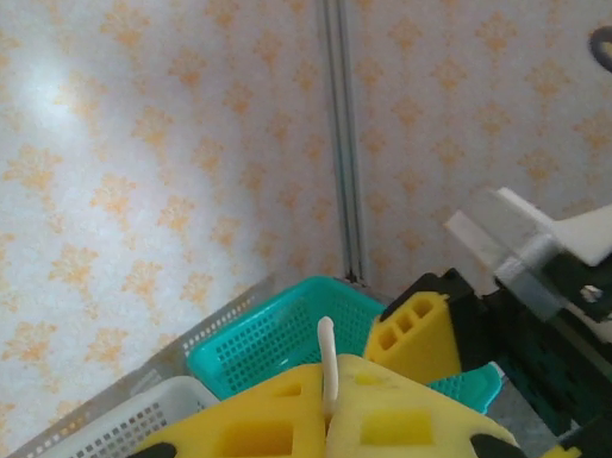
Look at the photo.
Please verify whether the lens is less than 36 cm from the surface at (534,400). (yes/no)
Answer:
yes
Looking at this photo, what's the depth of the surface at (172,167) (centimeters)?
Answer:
62.6 cm
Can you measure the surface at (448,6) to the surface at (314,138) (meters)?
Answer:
0.303 m
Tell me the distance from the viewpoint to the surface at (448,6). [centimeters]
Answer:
63.5 cm
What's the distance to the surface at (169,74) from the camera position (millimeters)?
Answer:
588 mm
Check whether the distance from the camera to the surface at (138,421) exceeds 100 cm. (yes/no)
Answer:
no
